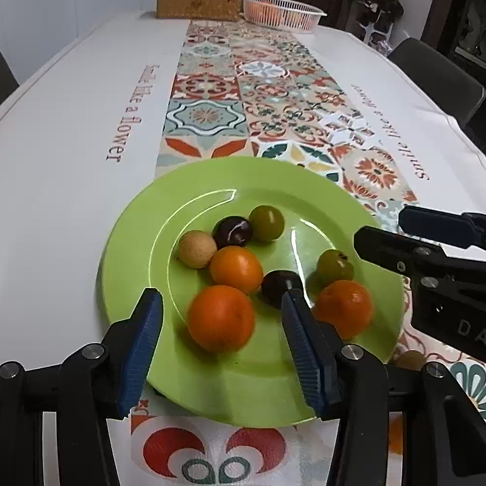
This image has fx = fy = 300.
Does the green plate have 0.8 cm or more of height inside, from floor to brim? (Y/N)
Y.
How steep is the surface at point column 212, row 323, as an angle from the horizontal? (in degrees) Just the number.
29
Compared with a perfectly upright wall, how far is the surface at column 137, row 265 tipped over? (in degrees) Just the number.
73
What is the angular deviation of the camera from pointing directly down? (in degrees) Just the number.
37
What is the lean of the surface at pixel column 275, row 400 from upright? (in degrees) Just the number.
73
